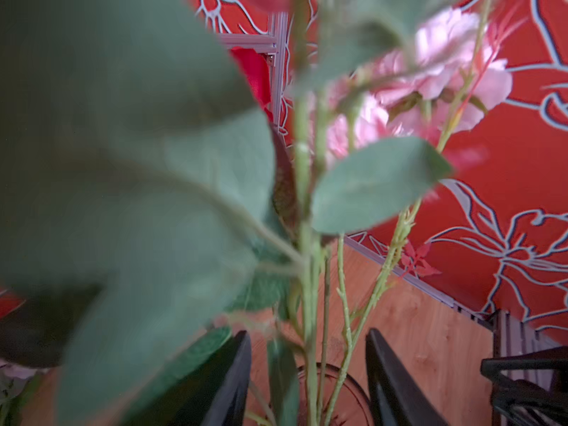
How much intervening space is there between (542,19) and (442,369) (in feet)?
1.865

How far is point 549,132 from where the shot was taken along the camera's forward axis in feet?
1.167

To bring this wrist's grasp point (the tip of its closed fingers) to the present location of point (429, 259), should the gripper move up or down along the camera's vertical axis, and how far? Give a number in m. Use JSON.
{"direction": "down", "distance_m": 0.067}

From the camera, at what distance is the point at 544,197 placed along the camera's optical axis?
39.6 cm

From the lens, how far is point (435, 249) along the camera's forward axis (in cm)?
57.5

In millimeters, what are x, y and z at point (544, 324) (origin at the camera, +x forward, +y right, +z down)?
(487, 586, 235)

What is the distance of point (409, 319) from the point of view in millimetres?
502

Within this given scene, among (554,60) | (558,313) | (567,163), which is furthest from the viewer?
(558,313)

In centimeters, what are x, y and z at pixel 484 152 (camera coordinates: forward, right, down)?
(42.5, 39.0, -11.1)

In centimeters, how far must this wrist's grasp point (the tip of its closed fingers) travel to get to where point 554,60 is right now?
53.6

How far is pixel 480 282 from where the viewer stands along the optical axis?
53.9cm

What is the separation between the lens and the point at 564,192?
375 mm

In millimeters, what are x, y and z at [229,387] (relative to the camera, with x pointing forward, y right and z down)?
(76, -16, 49)

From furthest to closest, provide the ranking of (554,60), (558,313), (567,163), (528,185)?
1. (558,313)
2. (528,185)
3. (567,163)
4. (554,60)

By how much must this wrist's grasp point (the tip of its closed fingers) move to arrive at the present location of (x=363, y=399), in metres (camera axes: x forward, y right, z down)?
(-0.022, 0.016, 0.006)

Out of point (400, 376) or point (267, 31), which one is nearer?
point (400, 376)

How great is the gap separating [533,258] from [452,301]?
0.207 metres

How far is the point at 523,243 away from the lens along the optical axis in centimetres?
44.7

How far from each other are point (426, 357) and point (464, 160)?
375 mm

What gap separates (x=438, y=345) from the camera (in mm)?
464

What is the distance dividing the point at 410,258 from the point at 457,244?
11.9 centimetres

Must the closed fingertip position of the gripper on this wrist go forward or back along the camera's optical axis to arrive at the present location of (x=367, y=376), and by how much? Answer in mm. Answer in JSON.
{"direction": "back", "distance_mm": 26}

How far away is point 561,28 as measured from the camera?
0.992ft

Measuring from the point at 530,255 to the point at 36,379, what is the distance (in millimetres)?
887

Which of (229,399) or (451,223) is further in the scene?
(451,223)

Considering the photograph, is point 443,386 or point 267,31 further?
point 267,31

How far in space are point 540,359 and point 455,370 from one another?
286 millimetres
